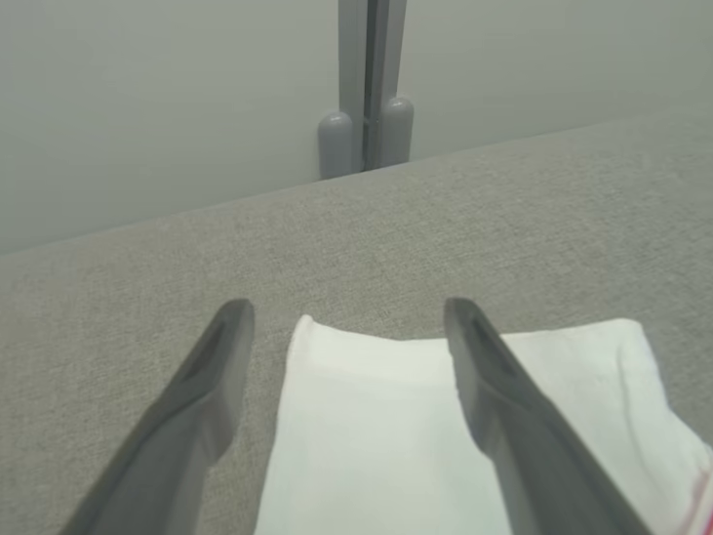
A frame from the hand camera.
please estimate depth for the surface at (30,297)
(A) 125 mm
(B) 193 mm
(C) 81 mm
B

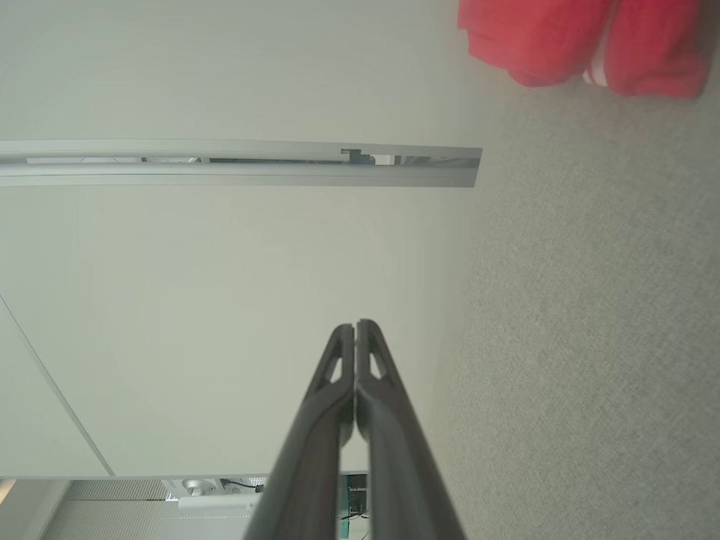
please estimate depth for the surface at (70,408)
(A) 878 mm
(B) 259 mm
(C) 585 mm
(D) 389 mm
A

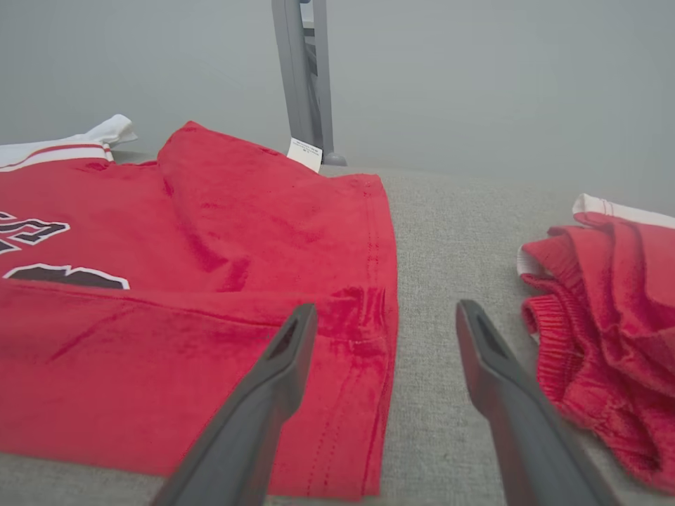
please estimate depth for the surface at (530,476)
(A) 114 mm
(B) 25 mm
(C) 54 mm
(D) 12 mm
C

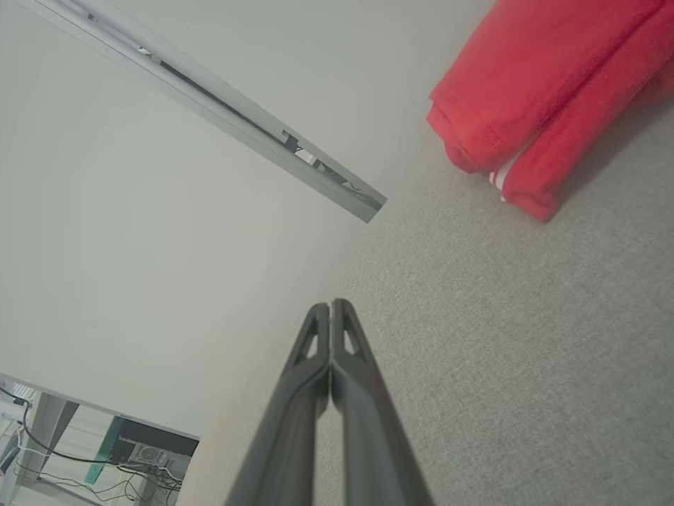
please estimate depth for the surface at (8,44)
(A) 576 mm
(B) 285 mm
A

